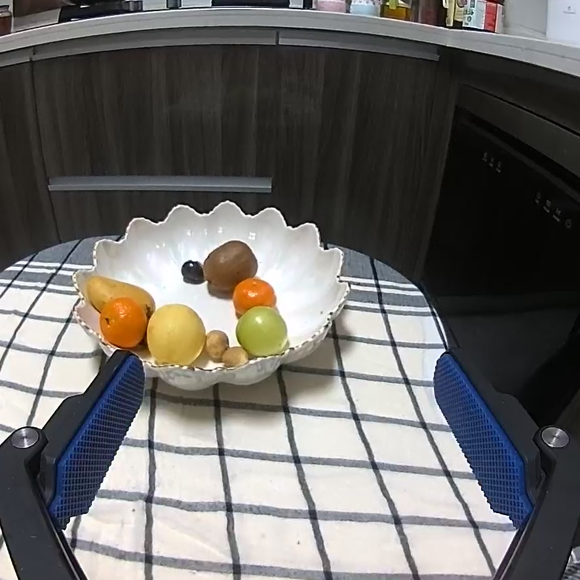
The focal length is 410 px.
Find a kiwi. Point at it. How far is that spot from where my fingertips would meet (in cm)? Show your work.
Where the fingertips would meet: pixel (291, 352), depth ≈ 12.9 cm
Kiwi: pixel (229, 264), depth ≈ 45.0 cm
Forward = object depth - fingertip depth = 45.0 - 12.9 = 32.1 cm
Right of the fingertips ≈ -6.7 cm
Down from the fingertips ≈ -1.0 cm
Distance = √(forward² + right² + down²) = √(32.1² + (-6.7)² + (-1.0)²) = 32.8 cm
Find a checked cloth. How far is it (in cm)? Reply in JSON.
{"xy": [316, 501], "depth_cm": 26.0}
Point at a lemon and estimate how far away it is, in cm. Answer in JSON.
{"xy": [175, 326], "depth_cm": 35.0}
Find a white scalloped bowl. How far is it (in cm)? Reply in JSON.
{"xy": [302, 273], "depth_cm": 47.3}
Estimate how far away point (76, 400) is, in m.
0.08
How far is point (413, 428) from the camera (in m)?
0.32
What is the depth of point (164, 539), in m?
0.22
